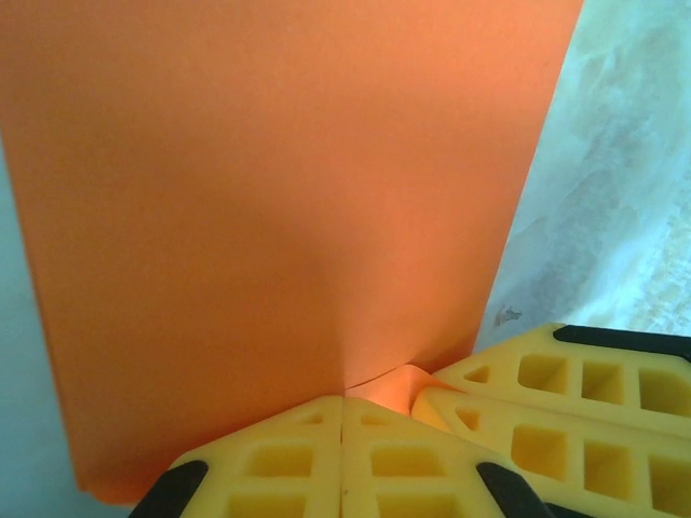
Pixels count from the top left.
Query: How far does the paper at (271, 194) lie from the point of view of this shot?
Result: Its depth is about 6 centimeters.
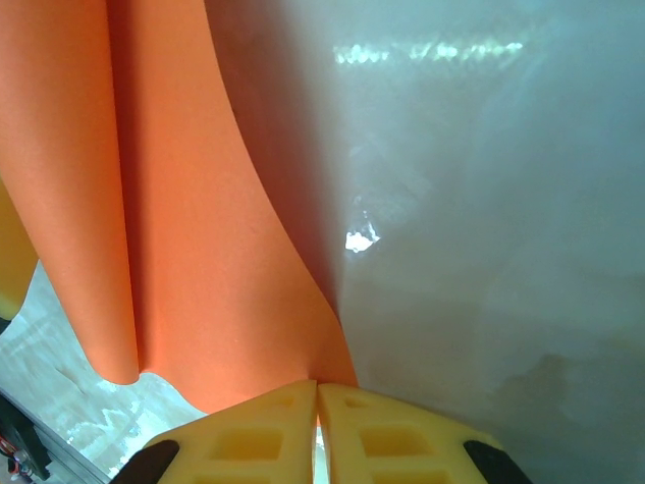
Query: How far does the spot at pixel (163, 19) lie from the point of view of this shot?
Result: Its depth is about 7 centimeters.
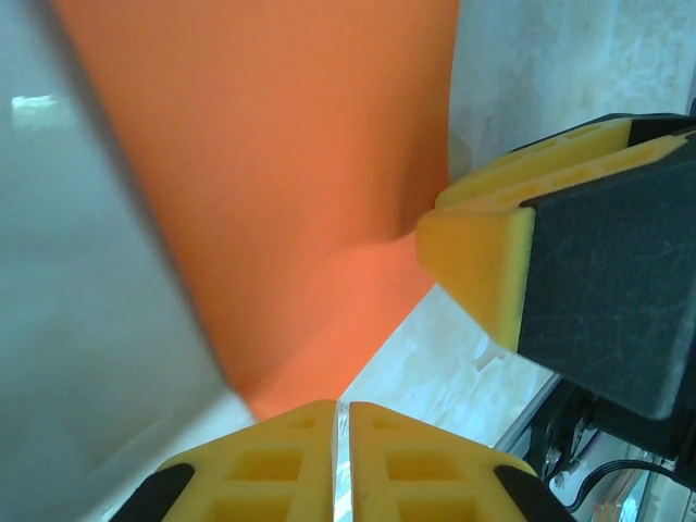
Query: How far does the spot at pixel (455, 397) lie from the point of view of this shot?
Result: Its depth is about 19 centimeters.
